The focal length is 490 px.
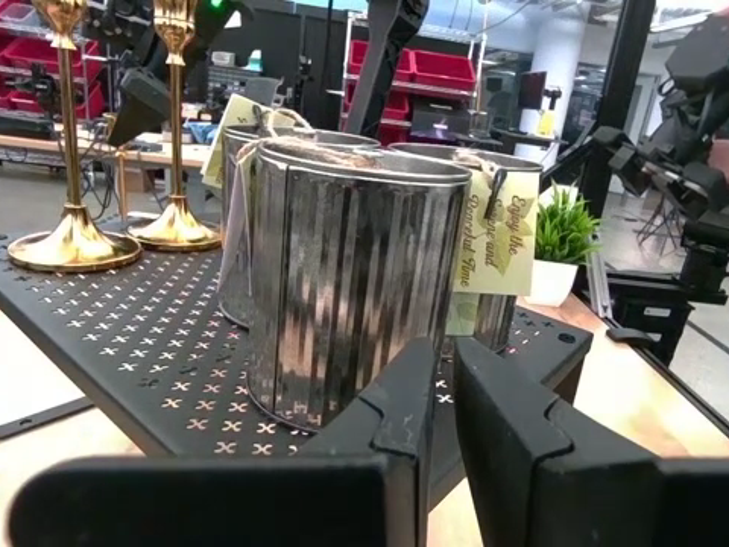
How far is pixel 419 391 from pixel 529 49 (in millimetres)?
4350

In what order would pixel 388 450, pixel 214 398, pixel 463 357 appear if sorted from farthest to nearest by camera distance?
pixel 214 398
pixel 463 357
pixel 388 450

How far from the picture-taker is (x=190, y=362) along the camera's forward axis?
20.7 centimetres

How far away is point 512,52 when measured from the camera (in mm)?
3848

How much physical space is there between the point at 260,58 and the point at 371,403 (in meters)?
4.546

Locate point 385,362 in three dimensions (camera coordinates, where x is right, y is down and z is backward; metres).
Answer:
(0.007, 0.030, -0.166)

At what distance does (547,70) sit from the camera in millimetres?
3810

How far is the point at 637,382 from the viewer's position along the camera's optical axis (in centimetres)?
51.2

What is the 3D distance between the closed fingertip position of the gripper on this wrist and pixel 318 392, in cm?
7.2

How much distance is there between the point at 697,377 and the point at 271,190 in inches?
110.77

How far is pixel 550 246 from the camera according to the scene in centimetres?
70.0

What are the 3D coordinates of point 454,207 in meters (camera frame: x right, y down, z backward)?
(0.029, -0.021, -0.158)

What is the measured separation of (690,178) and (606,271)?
0.365 m

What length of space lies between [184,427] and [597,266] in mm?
718

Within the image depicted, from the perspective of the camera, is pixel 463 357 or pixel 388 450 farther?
pixel 463 357

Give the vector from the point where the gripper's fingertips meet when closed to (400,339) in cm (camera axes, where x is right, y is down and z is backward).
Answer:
(-0.6, 0.2, -5.6)

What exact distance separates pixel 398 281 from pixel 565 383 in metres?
0.169

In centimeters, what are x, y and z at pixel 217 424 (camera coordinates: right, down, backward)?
(-5.0, 5.2, -17.2)

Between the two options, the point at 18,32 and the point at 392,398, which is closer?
the point at 392,398

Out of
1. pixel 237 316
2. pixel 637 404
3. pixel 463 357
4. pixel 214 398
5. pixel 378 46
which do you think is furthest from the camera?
pixel 378 46

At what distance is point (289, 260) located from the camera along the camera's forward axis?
0.159 m

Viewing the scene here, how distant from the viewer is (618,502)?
1.54 inches

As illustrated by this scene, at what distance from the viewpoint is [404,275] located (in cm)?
15.7

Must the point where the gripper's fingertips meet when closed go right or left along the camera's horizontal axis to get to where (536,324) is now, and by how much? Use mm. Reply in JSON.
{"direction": "right", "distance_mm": 80}

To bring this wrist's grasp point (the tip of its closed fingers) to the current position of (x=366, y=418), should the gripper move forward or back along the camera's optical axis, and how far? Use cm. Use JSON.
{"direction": "back", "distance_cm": 4.0}

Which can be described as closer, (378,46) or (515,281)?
(515,281)

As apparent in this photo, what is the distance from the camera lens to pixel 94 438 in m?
0.357
